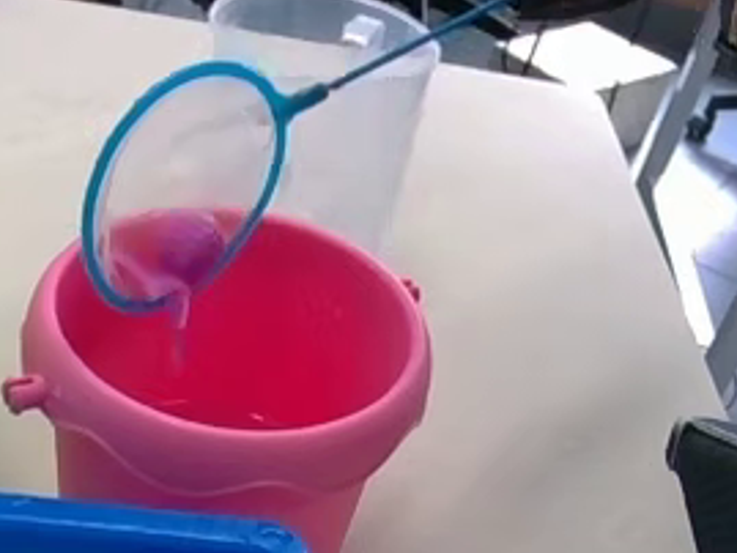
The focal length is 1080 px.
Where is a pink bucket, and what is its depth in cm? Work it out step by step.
Pixel: (280, 439)
Endpoints: (28, 309), (408, 432)
Span in pixels = sqrt((408 - 28)^2 + (432 - 309)^2) = 399 px
True span ≈ 10.6 cm
Depth = focal length * true span / span in pixels = 1080 * 10.6 / 399 = 28.7 cm
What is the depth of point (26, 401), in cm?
27.8
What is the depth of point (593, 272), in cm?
54.6
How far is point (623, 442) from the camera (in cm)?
43.8
